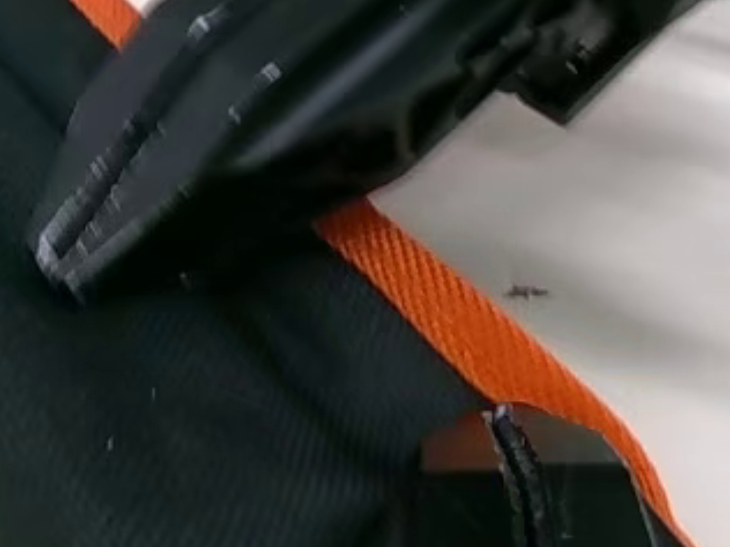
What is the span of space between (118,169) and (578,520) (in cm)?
6.6

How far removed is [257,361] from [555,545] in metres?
0.05

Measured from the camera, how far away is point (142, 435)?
96mm

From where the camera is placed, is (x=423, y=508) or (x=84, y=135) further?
(x=84, y=135)

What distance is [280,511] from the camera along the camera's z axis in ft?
0.30

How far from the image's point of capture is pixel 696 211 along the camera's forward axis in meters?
0.15

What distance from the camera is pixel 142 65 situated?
0.11 metres

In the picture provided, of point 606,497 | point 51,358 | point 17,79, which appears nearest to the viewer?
point 606,497

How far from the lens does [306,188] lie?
11.0 centimetres

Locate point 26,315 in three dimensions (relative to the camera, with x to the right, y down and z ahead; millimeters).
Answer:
(-38, 5, 105)

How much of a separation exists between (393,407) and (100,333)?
0.112ft

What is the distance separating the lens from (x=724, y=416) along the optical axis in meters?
0.12

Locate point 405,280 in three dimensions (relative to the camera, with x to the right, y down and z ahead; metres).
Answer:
(0.005, 0.001, 0.118)

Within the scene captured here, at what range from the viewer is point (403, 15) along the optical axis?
10.6 cm

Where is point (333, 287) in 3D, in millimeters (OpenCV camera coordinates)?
(-4, 2, 115)

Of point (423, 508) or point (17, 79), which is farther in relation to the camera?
point (17, 79)

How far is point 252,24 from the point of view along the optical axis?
0.10 m

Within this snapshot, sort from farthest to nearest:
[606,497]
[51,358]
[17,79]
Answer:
[17,79] → [51,358] → [606,497]

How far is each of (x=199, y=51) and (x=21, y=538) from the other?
55 millimetres

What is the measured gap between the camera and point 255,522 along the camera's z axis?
9.0 cm

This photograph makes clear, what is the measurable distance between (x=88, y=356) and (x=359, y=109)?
0.132 ft
